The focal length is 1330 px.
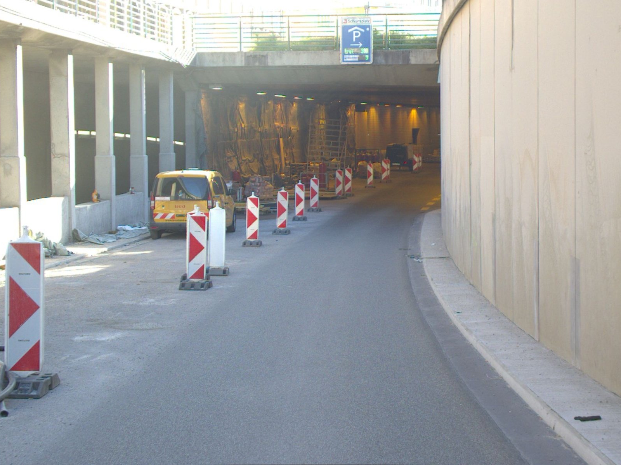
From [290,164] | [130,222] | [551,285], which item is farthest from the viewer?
[290,164]

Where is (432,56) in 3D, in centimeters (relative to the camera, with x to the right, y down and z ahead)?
(411, -589, 4473)

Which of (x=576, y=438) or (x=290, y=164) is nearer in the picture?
(x=576, y=438)

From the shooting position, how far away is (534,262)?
565 inches

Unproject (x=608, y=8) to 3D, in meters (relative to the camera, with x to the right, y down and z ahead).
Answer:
(2.28, -1.70, 10.16)

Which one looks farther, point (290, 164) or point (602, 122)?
point (290, 164)

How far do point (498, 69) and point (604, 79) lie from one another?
7.77 meters

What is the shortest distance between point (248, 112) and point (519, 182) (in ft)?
132

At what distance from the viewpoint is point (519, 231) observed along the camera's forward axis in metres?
15.7

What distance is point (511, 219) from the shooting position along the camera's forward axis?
1643 centimetres

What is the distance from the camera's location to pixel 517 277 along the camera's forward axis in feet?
52.1

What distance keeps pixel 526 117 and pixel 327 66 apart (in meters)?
31.0

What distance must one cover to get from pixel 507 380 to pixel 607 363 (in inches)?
48.3

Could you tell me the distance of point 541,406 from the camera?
9896mm

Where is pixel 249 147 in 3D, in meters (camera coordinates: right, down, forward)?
(-2.53, -3.51, 55.32)

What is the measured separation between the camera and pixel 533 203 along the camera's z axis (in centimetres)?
1430

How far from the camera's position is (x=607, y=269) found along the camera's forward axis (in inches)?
407

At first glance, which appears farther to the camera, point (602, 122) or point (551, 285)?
point (551, 285)

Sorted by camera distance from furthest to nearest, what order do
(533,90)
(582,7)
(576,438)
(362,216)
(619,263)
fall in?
(362,216) → (533,90) → (582,7) → (619,263) → (576,438)

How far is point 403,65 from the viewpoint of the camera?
149 ft

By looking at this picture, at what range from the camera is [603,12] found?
1035 cm

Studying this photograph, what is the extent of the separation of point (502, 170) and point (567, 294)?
18.1 ft

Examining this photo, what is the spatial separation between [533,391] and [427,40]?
38.5 metres
